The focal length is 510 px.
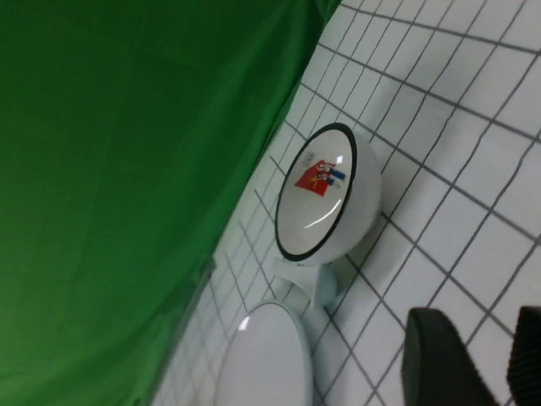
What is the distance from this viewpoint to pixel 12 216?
643mm

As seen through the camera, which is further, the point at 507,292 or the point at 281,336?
the point at 281,336

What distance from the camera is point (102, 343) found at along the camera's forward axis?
2.465 feet

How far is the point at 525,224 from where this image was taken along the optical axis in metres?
0.280

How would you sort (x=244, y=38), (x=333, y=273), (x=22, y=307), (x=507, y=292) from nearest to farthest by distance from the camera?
1. (x=507, y=292)
2. (x=333, y=273)
3. (x=244, y=38)
4. (x=22, y=307)

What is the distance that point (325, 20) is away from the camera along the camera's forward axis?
2.023ft

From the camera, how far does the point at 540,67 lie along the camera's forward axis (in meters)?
0.310

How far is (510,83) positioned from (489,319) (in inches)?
6.03

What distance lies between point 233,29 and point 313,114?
0.441 ft

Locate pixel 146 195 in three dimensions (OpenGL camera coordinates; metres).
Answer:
(-0.158, 0.010, -0.664)

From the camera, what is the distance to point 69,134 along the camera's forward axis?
2.011 feet

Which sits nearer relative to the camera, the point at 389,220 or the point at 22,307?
the point at 389,220

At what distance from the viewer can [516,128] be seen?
1.015ft

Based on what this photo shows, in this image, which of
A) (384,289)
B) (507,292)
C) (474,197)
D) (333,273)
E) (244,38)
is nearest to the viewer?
(507,292)

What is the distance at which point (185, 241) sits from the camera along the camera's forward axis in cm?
70.4

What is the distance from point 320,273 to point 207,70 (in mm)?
306

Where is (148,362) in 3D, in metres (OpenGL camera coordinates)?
(-0.184, -0.242, -0.781)

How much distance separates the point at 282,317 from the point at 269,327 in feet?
0.089

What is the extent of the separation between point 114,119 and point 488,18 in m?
0.423

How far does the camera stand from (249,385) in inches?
19.58

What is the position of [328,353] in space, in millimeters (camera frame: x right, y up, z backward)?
(47, -123, -412)

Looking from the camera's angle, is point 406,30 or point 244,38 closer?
point 406,30

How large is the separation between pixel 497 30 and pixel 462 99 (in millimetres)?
52
